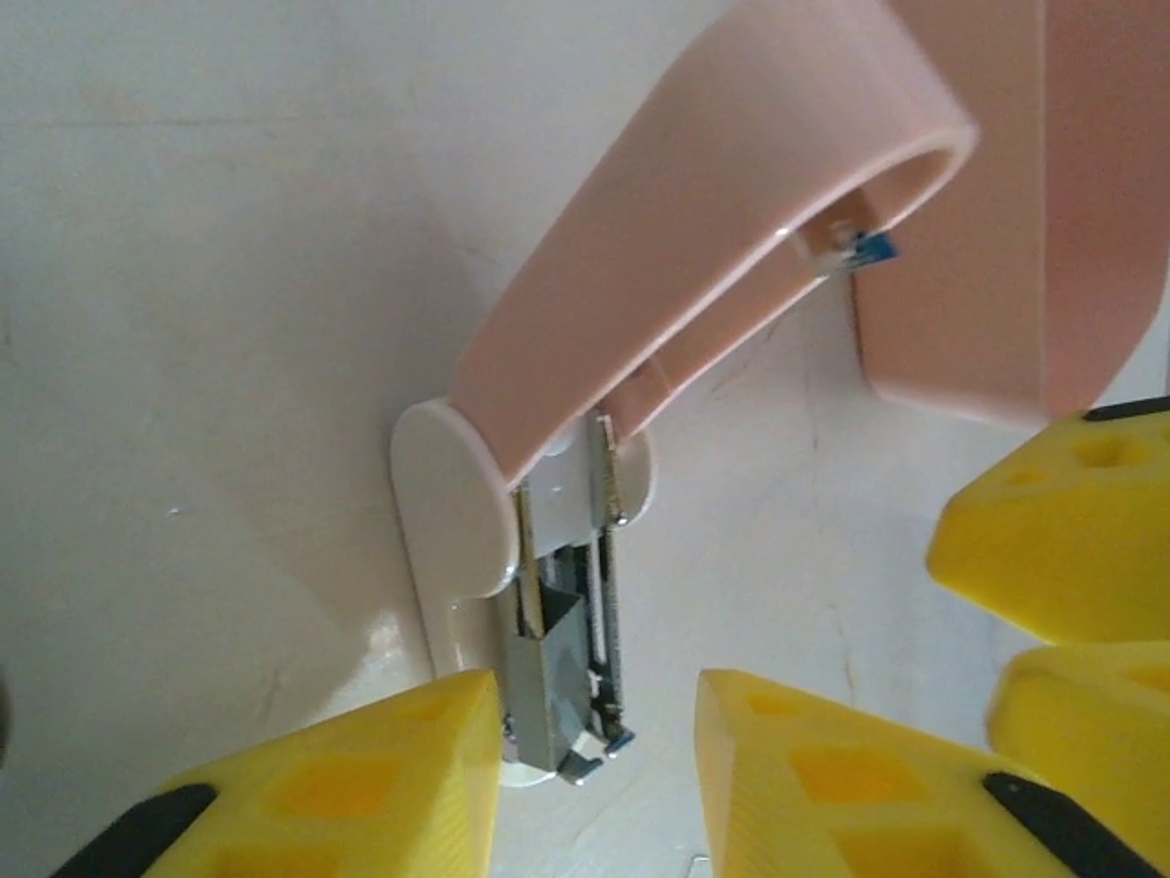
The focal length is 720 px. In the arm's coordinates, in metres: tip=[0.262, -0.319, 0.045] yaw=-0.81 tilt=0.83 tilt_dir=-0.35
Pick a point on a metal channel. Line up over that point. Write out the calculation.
Metal channel: pixel (554, 641)
Where the gripper would land: (553, 684)
Offset right in the picture ≈ 0.001 m
Offset up in the picture ≈ 0.006 m
Picture right, in the arm's axes = (cos(yaw), sin(yaw)) = (cos(-0.81), sin(-0.81)) = (0.689, -0.724)
Picture up, in the arm's axes = (-sin(yaw), cos(yaw)) = (0.724, 0.689)
Move = offset right × picture right + offset up × picture up = 0.001 × (0.689, -0.724) + 0.006 × (0.724, 0.689) = (0.005, 0.003) m
Goal = tip + move = (0.262, -0.319) + (0.005, 0.003) = (0.267, -0.316) m
Distance to move = √(0.005² + 0.003²) = 0.006 m
Lined up already (within 0.02 m)? 0.006 < 0.02, so yes
